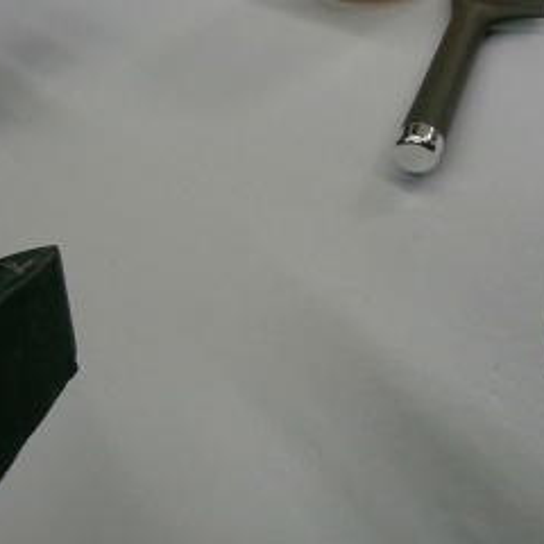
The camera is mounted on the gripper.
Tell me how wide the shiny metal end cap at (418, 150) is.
Probably around 17 mm.
